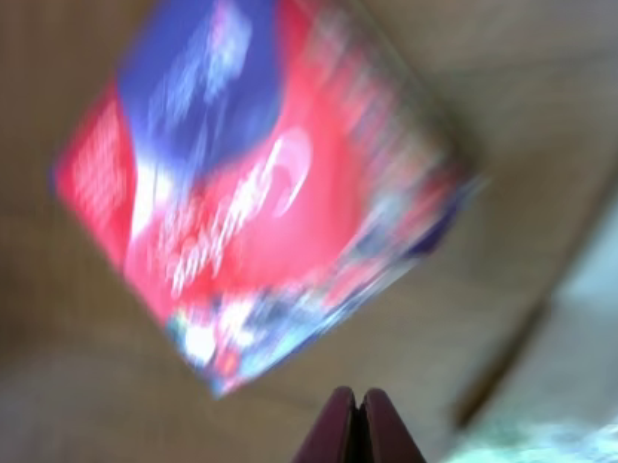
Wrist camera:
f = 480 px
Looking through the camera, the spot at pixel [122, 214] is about 19.5 centimetres away.
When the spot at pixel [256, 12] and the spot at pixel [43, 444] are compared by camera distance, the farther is the spot at pixel [43, 444].
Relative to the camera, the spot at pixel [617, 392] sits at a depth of 17.6 centimetres.
